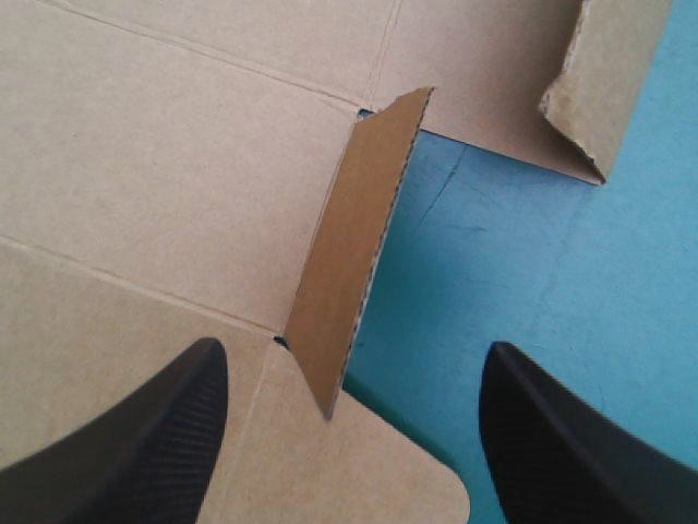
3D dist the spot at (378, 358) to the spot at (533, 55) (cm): 13.9
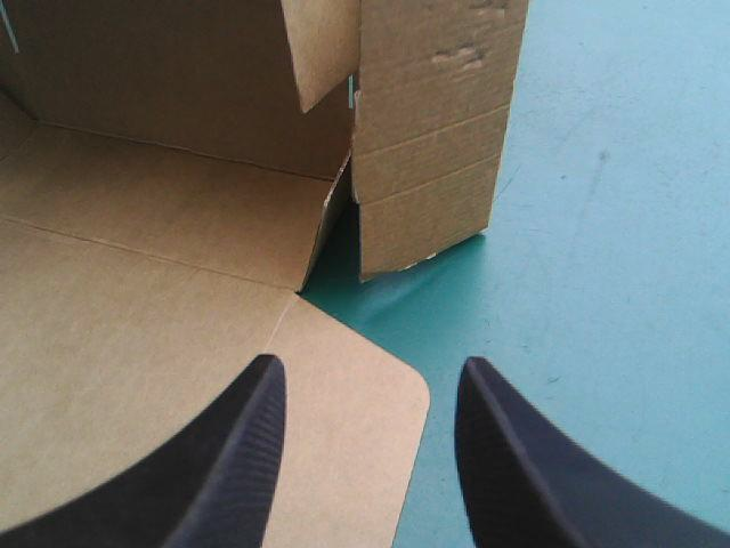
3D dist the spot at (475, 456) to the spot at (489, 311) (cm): 23.3
